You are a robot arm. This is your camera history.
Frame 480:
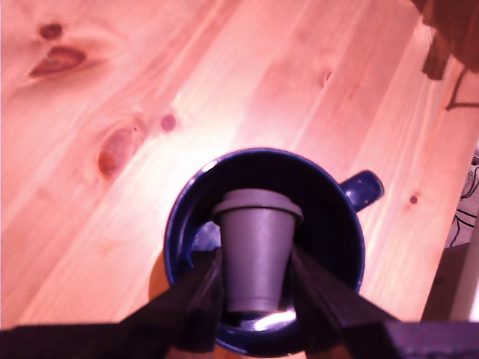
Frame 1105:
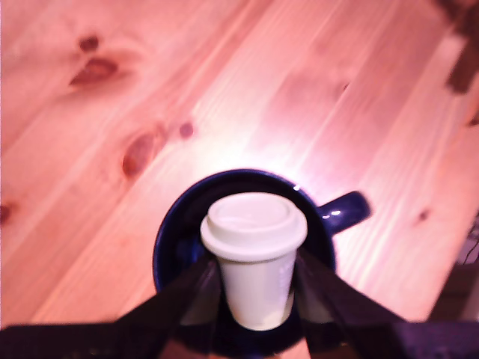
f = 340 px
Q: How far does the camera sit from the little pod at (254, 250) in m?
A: 0.103 m
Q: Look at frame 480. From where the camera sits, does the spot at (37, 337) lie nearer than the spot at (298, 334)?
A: yes
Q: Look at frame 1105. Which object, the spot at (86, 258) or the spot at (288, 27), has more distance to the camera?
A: the spot at (288, 27)
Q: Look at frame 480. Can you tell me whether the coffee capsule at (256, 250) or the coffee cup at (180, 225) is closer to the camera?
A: the coffee capsule
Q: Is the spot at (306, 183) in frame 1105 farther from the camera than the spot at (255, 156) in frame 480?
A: yes
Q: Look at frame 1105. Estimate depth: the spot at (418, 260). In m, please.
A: 0.244 m
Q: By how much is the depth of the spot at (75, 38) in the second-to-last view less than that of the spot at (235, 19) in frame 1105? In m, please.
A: 0.041 m
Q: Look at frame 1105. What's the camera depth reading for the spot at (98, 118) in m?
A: 0.263 m
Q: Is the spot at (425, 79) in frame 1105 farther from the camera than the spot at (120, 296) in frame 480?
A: yes
